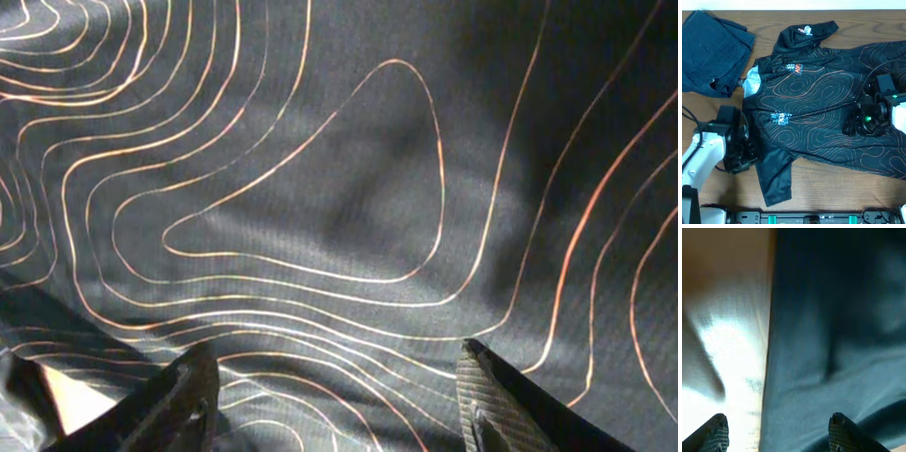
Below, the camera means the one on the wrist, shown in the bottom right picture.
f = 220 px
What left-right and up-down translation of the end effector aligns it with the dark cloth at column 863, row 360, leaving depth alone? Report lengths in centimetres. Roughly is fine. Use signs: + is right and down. +5, -1
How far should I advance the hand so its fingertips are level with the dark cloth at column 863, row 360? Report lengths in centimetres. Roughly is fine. 3
